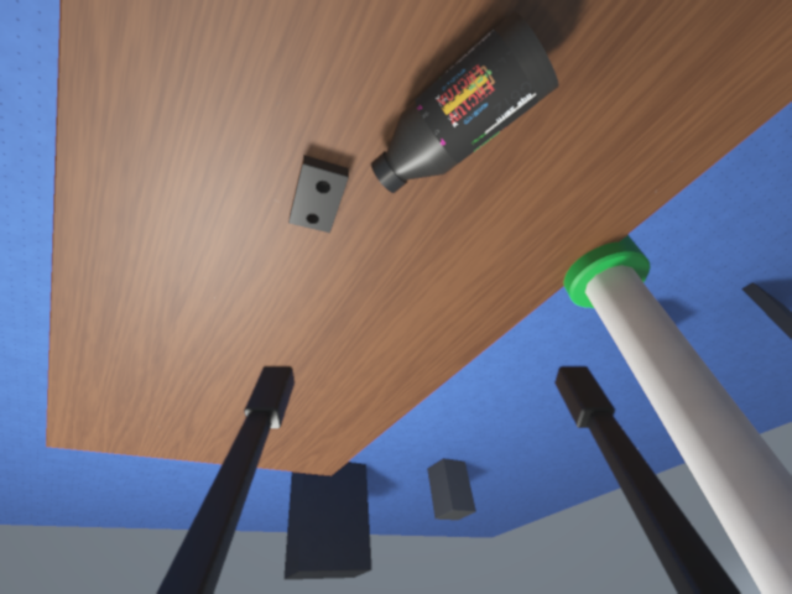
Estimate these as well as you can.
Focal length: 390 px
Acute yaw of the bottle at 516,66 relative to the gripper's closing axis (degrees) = 40
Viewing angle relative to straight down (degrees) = 47
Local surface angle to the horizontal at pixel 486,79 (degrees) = 38
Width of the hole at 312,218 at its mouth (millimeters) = 12
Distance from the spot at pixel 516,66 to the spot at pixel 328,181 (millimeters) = 160
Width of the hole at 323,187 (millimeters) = 13
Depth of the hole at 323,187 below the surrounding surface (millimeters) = 14
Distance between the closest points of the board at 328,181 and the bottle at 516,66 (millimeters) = 25
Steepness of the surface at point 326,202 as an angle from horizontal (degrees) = 0
